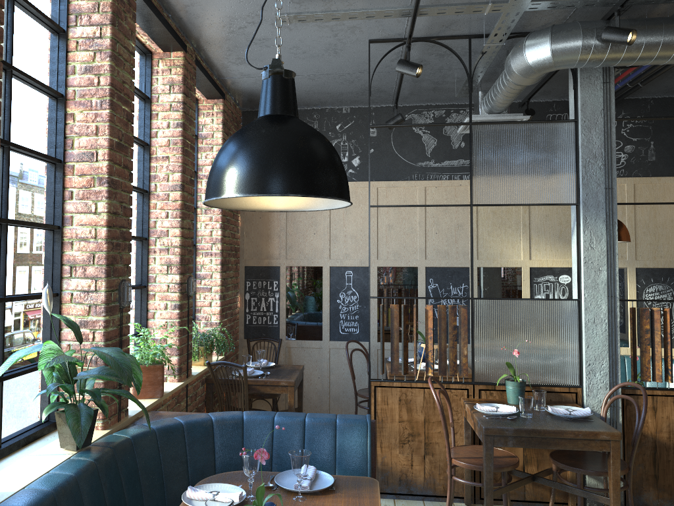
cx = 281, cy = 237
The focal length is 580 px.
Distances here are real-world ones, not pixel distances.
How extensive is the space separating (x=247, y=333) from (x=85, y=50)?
3712 millimetres

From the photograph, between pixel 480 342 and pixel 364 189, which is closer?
pixel 480 342

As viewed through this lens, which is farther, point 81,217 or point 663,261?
point 663,261

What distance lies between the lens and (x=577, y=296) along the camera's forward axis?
405cm

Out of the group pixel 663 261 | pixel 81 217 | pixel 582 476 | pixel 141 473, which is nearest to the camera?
pixel 141 473

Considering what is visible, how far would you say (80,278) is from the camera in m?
2.98

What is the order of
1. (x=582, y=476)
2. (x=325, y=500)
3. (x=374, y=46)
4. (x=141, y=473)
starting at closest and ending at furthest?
(x=325, y=500) < (x=141, y=473) < (x=582, y=476) < (x=374, y=46)

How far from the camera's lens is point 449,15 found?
3878 millimetres

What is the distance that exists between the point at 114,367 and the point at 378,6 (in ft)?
9.06

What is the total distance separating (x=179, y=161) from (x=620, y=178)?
14.1 ft

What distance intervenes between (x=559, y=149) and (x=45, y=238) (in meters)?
3.43

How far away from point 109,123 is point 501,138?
273 cm

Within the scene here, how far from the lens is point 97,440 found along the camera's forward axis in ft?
9.09

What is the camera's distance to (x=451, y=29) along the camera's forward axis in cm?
411

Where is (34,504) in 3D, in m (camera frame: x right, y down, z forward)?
(-0.86, 0.93, 2.02)

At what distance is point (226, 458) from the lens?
122 inches

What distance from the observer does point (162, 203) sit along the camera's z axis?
4.19 meters

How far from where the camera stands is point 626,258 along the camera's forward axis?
563 cm

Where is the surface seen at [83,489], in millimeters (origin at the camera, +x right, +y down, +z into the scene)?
(-790, 1001, 2313)

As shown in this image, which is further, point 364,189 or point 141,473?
point 364,189

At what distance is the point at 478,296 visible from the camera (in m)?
5.80

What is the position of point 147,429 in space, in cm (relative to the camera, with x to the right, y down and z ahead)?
(-68, 97, 294)

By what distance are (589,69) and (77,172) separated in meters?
3.46
